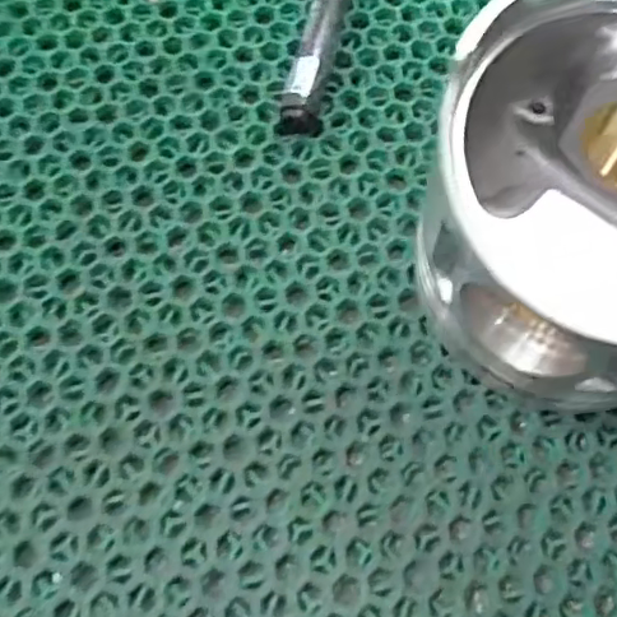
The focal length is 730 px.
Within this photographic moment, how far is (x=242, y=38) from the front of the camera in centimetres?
32.3

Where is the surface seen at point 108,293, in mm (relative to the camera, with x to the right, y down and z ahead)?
(-74, -6, 284)

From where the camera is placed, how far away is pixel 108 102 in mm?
314

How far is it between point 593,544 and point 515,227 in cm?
12.3

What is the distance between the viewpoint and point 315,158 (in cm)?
29.9

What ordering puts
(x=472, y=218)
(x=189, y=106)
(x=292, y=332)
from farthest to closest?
(x=189, y=106) → (x=292, y=332) → (x=472, y=218)

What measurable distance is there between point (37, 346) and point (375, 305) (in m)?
0.12

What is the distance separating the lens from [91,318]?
28.1 centimetres

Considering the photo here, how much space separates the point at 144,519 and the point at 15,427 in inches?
2.21

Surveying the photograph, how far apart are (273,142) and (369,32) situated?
70mm

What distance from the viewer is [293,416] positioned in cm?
26.5

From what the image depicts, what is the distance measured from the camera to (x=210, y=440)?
0.867ft

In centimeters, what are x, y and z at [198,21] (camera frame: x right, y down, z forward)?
(-4.9, -12.8, 32.7)

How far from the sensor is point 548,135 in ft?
0.81

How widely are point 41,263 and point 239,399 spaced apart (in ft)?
0.31

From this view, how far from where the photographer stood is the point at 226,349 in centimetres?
27.5

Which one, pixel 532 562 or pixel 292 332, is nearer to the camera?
pixel 532 562

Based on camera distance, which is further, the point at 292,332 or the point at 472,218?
the point at 292,332

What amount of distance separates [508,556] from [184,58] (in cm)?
24.0

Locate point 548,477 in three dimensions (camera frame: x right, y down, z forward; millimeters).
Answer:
(85, 59, 254)

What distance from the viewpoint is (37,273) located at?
288 millimetres

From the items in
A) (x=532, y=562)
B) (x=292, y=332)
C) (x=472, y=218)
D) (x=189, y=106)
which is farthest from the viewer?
(x=189, y=106)
